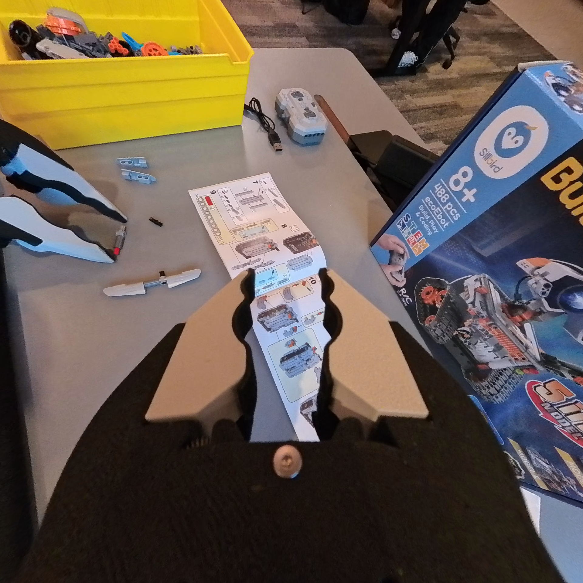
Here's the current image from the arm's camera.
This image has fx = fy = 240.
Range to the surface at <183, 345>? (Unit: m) I'd estimate 0.083 m.
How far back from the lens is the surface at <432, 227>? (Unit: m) 0.257 m or so.
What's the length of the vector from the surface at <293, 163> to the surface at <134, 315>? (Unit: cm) The distance is about 32.3 cm.
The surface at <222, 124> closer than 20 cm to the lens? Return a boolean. False
